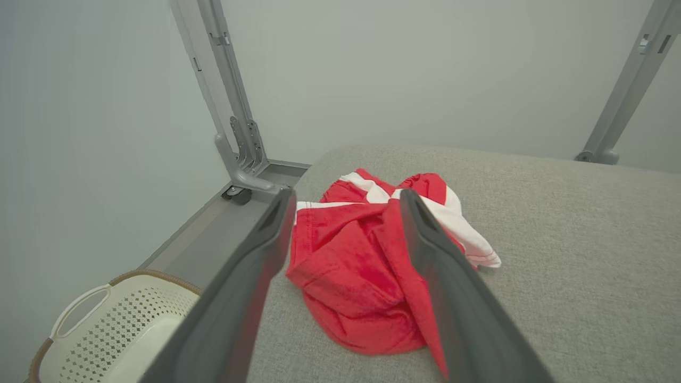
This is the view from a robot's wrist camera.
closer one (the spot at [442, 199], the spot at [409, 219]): The spot at [409, 219].
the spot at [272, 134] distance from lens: 92 centimetres.
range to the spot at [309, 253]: 25 centimetres.
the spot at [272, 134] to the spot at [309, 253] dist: 74 centimetres.
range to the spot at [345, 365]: 20 centimetres.
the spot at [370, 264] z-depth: 22 centimetres.
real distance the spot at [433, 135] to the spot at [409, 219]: 70 centimetres.
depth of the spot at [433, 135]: 73 centimetres.
